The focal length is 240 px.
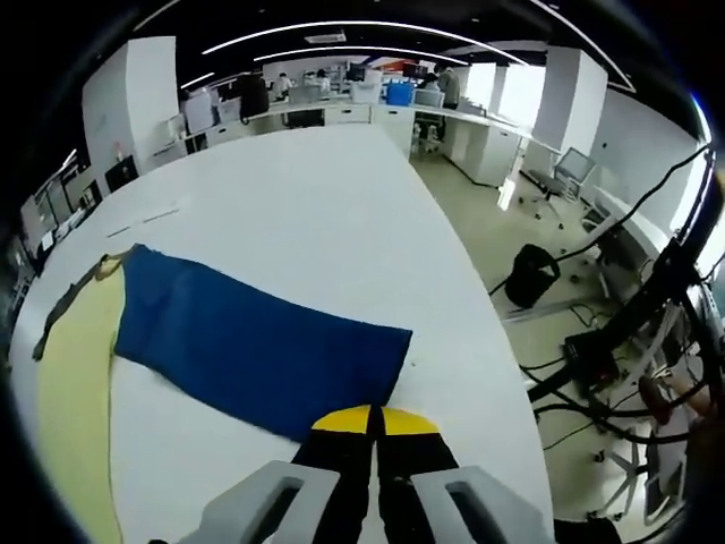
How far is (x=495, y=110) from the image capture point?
11.228 ft

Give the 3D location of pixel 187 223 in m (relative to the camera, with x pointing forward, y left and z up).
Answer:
(0.291, 0.298, 0.115)

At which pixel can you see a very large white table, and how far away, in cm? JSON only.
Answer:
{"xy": [305, 215], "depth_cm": 29.3}

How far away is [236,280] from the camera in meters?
0.208

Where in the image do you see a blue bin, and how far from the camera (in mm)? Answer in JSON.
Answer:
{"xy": [399, 92], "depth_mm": 1664}

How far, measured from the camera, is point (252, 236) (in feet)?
0.864

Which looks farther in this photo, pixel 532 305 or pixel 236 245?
pixel 532 305

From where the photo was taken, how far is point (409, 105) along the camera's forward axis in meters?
1.824

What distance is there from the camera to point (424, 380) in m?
0.159

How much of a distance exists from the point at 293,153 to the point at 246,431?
0.587 meters

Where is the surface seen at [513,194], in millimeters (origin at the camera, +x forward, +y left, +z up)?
(2339, -1712, 1211)

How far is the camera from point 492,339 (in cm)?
18.2

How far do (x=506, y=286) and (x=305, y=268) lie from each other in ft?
4.579

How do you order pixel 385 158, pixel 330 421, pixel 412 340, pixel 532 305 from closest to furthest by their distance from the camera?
pixel 330 421 < pixel 412 340 < pixel 385 158 < pixel 532 305

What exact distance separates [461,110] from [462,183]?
6.104 ft

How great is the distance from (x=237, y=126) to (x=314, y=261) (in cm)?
231.4

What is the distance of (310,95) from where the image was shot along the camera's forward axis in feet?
7.574

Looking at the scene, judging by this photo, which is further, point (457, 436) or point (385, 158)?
point (385, 158)

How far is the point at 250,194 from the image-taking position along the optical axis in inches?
13.56
